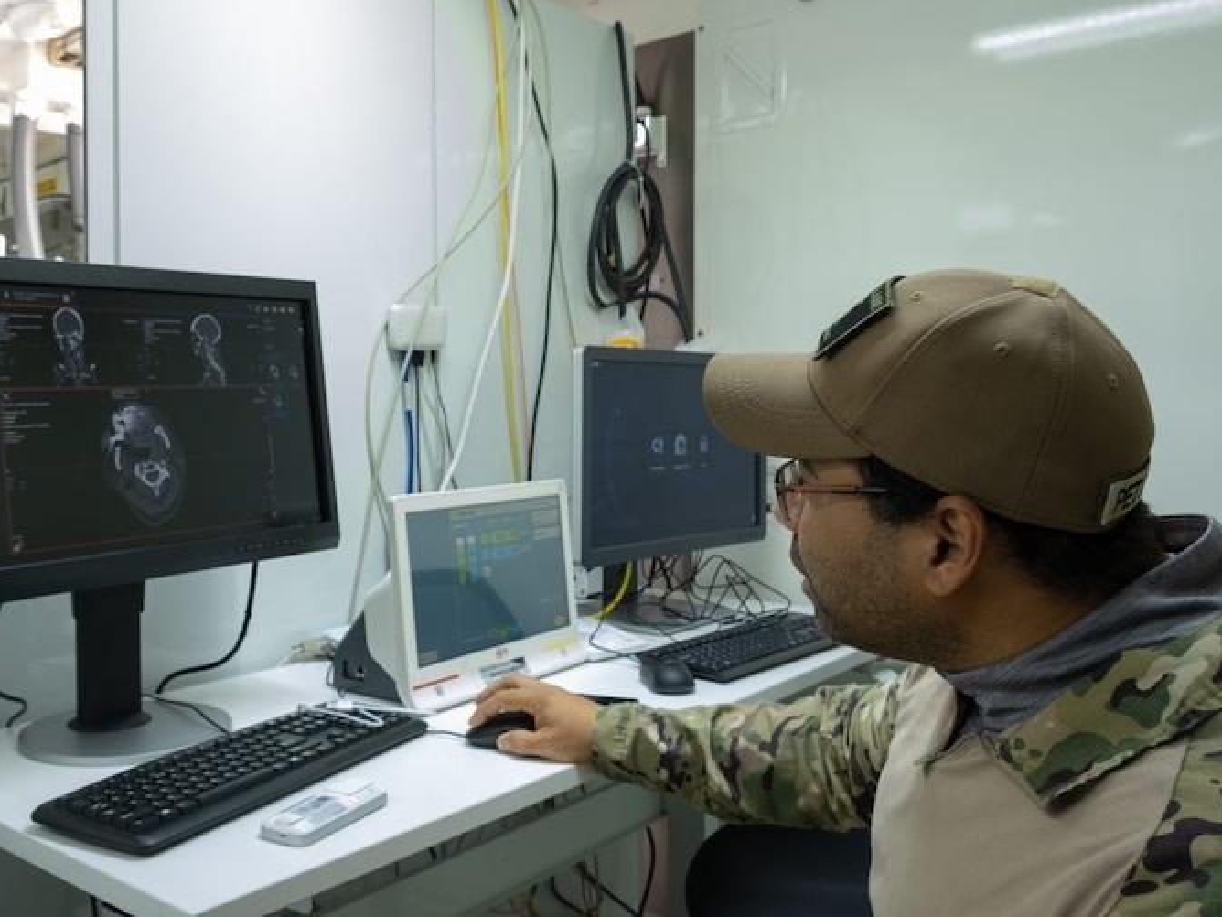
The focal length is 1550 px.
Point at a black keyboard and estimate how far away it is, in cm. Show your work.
Pixel: (218, 778)
Edge pixels: (39, 822), (419, 720)
Apparent size = √((419 - 39)² + (822 - 720)²) = 393 px
Actual size ≈ 35.9 cm
Depth = focal length × actual size / apparent size = 1550 × 35.9 / 393 = 141.6 cm
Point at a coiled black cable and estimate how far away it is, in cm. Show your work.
Pixel: (652, 220)
Edge pixels: (615, 26), (637, 301)
Apparent size = √((637 - 615)² + (301 - 26)²) = 276 px
Actual size ≈ 43.6 cm
Depth = focal length × actual size / apparent size = 1550 × 43.6 / 276 = 244.9 cm
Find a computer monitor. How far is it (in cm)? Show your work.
Pixel: (103, 453)
Edge pixels: (81, 266), (147, 756)
Apparent size = √((147 - 81)² + (756 - 266)²) = 494 px
Actual size ≈ 49.7 cm
Depth = focal length × actual size / apparent size = 1550 × 49.7 / 494 = 155.9 cm
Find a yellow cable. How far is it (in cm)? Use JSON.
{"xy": [503, 220], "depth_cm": 227.4}
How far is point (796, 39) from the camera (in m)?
2.385
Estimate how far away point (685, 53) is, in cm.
255.7
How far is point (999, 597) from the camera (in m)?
1.255
